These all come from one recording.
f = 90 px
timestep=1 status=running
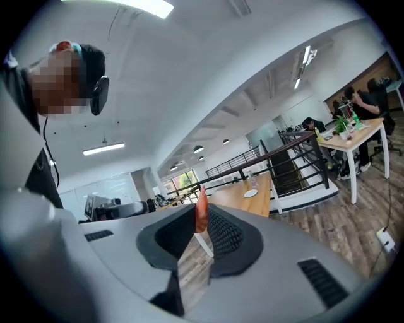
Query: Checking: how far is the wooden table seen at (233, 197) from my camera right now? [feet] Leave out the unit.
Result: 3.5
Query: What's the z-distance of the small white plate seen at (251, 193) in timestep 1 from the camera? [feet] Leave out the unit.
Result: 2.8
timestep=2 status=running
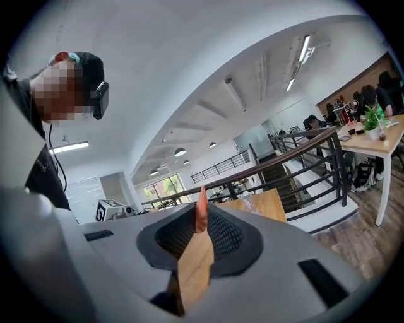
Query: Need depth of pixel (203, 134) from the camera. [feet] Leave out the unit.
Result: 19.6
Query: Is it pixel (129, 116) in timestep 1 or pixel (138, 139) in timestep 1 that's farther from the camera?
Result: pixel (138, 139) in timestep 1
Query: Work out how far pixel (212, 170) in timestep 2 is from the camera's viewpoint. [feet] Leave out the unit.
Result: 22.9
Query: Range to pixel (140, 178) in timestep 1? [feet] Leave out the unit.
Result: 16.3
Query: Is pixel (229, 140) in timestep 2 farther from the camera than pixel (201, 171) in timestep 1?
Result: No
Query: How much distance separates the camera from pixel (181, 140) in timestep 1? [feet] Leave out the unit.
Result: 7.2
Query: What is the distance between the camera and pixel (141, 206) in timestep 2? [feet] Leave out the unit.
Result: 8.3
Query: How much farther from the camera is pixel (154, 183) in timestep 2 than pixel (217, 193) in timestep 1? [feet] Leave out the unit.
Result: 14.1
